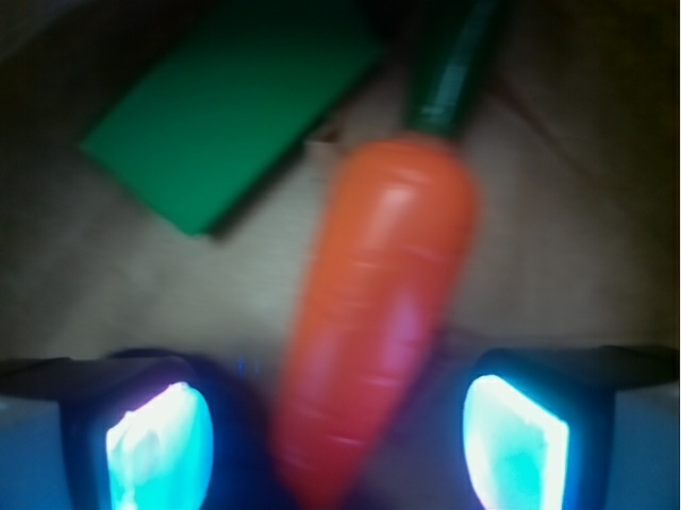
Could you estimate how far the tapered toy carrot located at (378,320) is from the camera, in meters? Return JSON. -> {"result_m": 0.064}
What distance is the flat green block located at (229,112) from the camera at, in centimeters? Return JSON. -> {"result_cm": 7.3}
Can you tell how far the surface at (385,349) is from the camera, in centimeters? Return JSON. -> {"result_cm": 6.4}
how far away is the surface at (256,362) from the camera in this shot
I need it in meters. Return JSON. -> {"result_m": 0.085}
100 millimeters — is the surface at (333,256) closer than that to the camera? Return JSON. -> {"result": true}
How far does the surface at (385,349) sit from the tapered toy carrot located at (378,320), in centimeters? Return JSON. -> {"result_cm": 0.6}
